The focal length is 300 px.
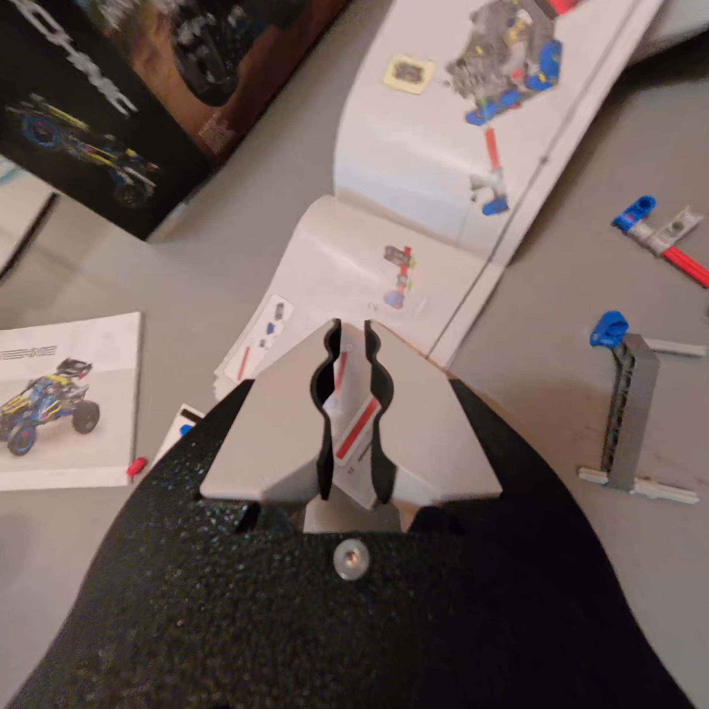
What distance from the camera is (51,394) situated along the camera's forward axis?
0.190 metres

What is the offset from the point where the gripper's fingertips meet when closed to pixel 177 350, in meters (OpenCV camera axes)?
(-0.108, 0.012, 0.029)

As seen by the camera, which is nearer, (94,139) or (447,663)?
(447,663)

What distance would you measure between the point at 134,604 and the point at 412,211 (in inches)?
6.53

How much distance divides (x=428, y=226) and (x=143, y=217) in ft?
0.573

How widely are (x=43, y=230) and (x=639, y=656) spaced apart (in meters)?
0.357

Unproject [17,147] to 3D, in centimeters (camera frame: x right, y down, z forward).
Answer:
(-14.7, -9.0, 13.0)

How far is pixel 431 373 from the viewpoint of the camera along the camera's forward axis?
9.9 cm

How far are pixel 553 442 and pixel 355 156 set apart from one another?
0.547 feet

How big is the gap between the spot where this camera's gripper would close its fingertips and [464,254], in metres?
0.067

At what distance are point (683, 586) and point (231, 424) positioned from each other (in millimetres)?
178

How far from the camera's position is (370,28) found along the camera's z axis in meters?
0.196

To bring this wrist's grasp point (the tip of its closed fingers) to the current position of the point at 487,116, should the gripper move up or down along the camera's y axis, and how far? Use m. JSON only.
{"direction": "up", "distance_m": 0.089}

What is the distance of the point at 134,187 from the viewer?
172 mm

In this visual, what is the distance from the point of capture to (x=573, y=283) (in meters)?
0.143

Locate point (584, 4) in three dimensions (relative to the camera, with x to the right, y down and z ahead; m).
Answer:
(0.092, -0.140, 0.119)

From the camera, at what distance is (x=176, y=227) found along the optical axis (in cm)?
19.9

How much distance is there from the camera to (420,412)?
3.33 inches

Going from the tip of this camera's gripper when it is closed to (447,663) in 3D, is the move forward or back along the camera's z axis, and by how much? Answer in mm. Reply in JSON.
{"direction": "back", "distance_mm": 113}

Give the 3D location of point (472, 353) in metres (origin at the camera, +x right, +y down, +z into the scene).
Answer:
(0.058, 0.000, 0.147)

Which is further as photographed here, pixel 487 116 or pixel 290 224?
pixel 290 224

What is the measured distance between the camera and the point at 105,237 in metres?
0.210

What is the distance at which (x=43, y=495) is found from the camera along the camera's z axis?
181 millimetres

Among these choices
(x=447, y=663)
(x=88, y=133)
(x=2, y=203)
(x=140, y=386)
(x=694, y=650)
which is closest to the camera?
(x=447, y=663)

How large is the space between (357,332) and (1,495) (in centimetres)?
24.5

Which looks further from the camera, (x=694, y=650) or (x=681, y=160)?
(x=681, y=160)

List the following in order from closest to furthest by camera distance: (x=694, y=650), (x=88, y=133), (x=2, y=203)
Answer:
(x=694, y=650) → (x=88, y=133) → (x=2, y=203)
